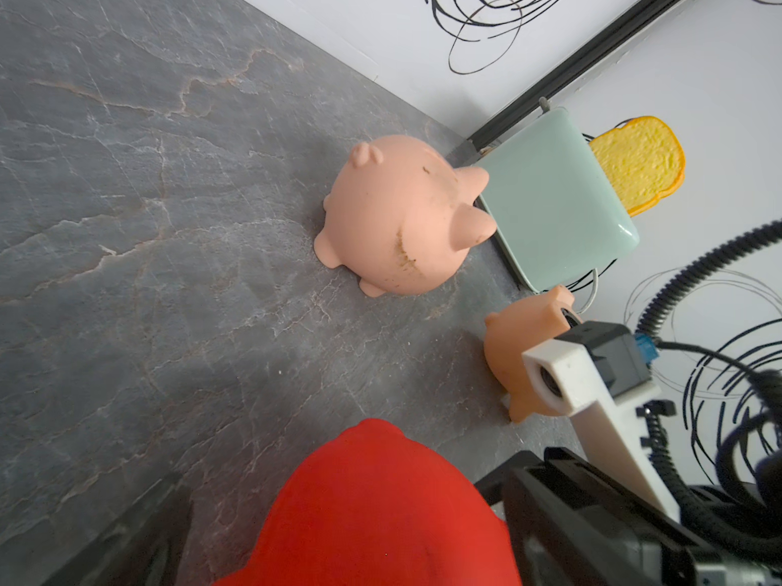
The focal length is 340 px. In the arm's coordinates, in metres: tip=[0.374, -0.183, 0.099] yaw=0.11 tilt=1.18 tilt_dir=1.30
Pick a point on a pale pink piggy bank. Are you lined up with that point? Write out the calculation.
Pale pink piggy bank: at (404, 228)
Where the gripper would land if lowered vertically: (211, 493)
Offset right in the image ≈ 0.068 m
Offset up in the image ≈ 0.139 m
Image right, in the arm's axes = (cos(yaw), sin(yaw)) = (cos(0.11), sin(0.11)) = (0.994, 0.110)
Image up, in the arm's axes = (-sin(yaw), cos(yaw)) = (-0.110, 0.994)
Move = offset right × image right + offset up × image up = 0.068 × (0.994, 0.110) + 0.139 × (-0.110, 0.994) = (0.052, 0.146) m
Goal = tip + move = (0.374, -0.183) + (0.052, 0.146) = (0.426, -0.037) m
Length of the move = √(0.052² + 0.146²) = 0.155 m
Lined up (within 0.02 m)? 0.155 ≥ 0.02, so no
